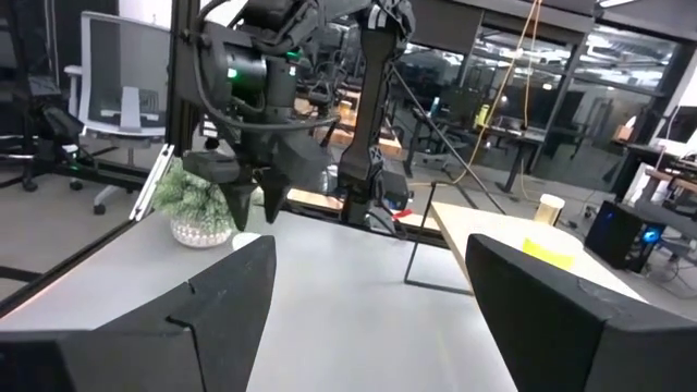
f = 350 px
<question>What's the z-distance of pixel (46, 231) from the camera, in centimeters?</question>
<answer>Around 195.1 cm</answer>
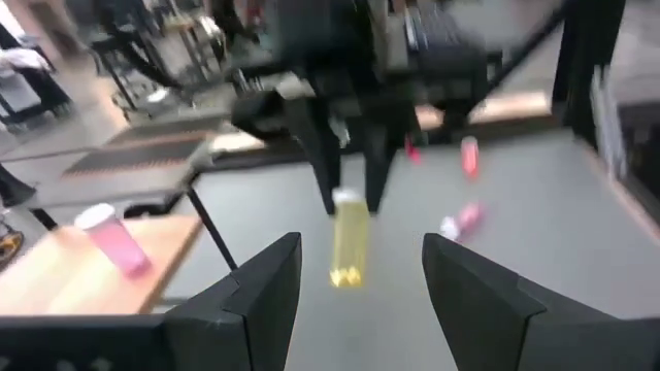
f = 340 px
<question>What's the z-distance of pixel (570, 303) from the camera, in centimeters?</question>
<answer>Around 6.2 cm</answer>
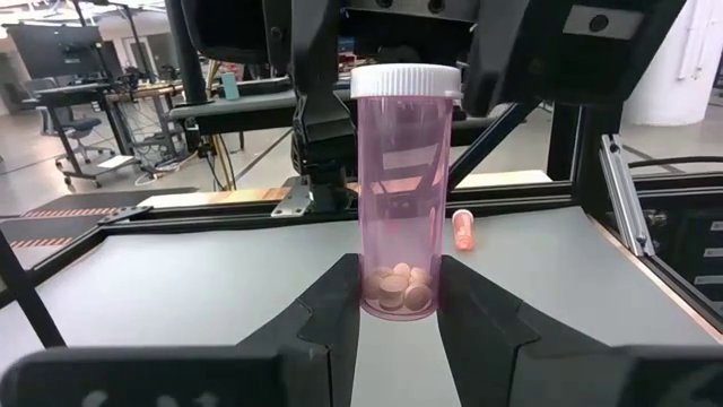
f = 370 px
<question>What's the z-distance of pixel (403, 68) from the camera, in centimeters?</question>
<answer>Around 8.3 cm</answer>
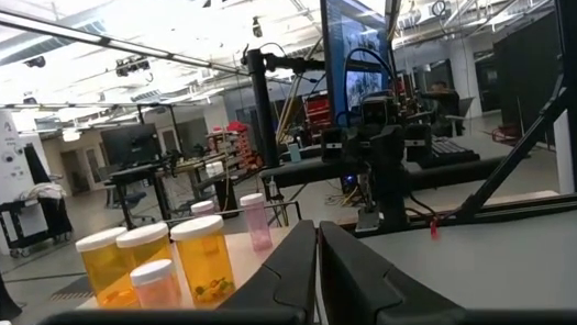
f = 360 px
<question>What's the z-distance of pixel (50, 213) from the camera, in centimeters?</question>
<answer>Around 448.3 cm</answer>
